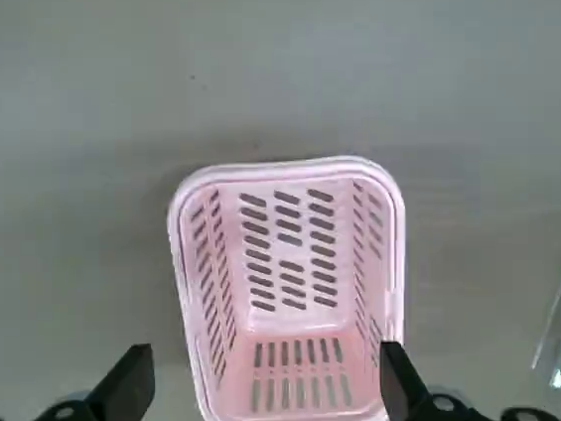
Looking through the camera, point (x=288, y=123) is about 44.9 cm away.
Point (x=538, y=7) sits 41.2 cm from the camera.
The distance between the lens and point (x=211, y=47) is 42.6 cm.
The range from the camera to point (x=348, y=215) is 46.9 cm.
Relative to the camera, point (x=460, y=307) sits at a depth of 51.3 cm.
